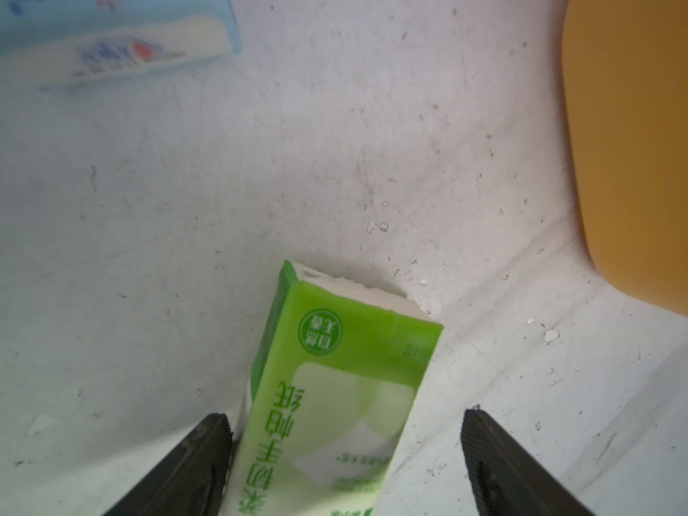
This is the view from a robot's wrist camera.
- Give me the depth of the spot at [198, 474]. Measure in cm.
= 7.1
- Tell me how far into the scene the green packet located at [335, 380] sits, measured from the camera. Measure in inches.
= 3.1
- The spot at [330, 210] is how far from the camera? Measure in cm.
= 9.8
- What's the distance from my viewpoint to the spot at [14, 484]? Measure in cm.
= 8.8
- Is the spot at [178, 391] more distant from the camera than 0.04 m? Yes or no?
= yes
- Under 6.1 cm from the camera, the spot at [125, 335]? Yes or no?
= no
